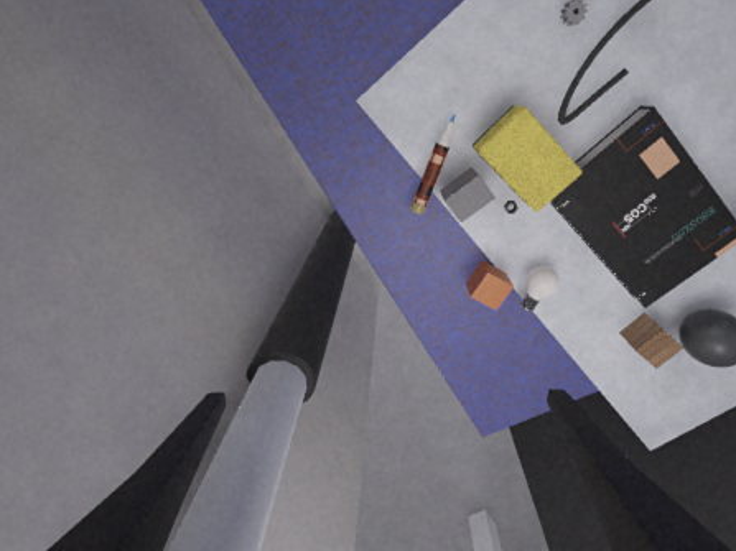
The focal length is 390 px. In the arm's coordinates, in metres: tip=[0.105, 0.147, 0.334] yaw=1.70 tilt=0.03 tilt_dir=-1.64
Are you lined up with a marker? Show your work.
Marker: pixel (432, 170)
Where the gripper would land: (395, 171)
Gap right in the image ~ 0.039 m
Gap up in the image ~ 0.006 m
Image right, in the arm's axes = (cos(yaw), sin(yaw)) = (cos(1.70), sin(1.70)) = (-0.129, 0.992)
Image up, in the arm's axes = (-sin(yaw), cos(yaw)) = (-0.992, -0.129)
Move = gap right * image right + gap up * image up = 0.039 * (-0.129, 0.992) + 0.006 * (-0.992, -0.129) = (-0.011, 0.038) m
New position = tip + move = (0.105, 0.147) + (-0.011, 0.038) = (0.094, 0.185) m
Distance to move = sqrt((-0.011)**2 + 0.038**2) = 0.040 m
Lined up (within 0.02 m)? 0.040 >= 0.02, so no
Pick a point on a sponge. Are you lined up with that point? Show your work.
Sponge: pixel (527, 157)
Where the gripper would land: (395, 171)
Gap right in the image ~ 0.129 m
Gap up in the image ~ 0.024 m
Image right, in the arm's axes = (cos(yaw), sin(yaw)) = (cos(1.70), sin(1.70)) = (-0.129, 0.992)
Image up, in the arm's axes = (-sin(yaw), cos(yaw)) = (-0.992, -0.129)
Move = gap right * image right + gap up * image up = 0.129 * (-0.129, 0.992) + 0.024 * (-0.992, -0.129) = (-0.040, 0.125) m
New position = tip + move = (0.105, 0.147) + (-0.040, 0.125) = (0.065, 0.272) m
Distance to move = sqrt((-0.040)**2 + 0.125**2) = 0.131 m
Lined up (within 0.02 m)? 0.131 >= 0.02, so no
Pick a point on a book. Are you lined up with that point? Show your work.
Book: pixel (647, 208)
Where the gripper would land: (395, 171)
Gap right in the image ~ 0.268 m
Gap up in the image ~ -0.033 m
Image right, in the arm's axes = (cos(yaw), sin(yaw)) = (cos(1.70), sin(1.70)) = (-0.129, 0.992)
Image up, in the arm's axes = (-sin(yaw), cos(yaw)) = (-0.992, -0.129)
Move = gap right * image right + gap up * image up = 0.268 * (-0.129, 0.992) + (-0.033) * (-0.992, -0.129) = (-0.002, 0.270) m
New position = tip + move = (0.105, 0.147) + (-0.002, 0.270) = (0.103, 0.417) m
Distance to move = sqrt((-0.002)**2 + 0.270**2) = 0.270 m
Lined up (within 0.02 m)? 0.270 >= 0.02, so no
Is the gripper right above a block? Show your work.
Block: pixel (466, 194)
Where the gripper would land: (395, 171)
Gap right in the image ~ 0.072 m
Gap up in the image ~ -0.013 m
Image right, in the arm's axes = (cos(yaw), sin(yaw)) = (cos(1.70), sin(1.70)) = (-0.129, 0.992)
Image up, in the arm's axes = (-sin(yaw), cos(yaw)) = (-0.992, -0.129)
Move = gap right * image right + gap up * image up = 0.072 * (-0.129, 0.992) + (-0.013) * (-0.992, -0.129) = (0.004, 0.073) m
New position = tip + move = (0.105, 0.147) + (0.004, 0.073) = (0.109, 0.220) m
Distance to move = sqrt(0.004**2 + 0.073**2) = 0.073 m
Lined up (within 0.02 m)? 0.073 >= 0.02, so no
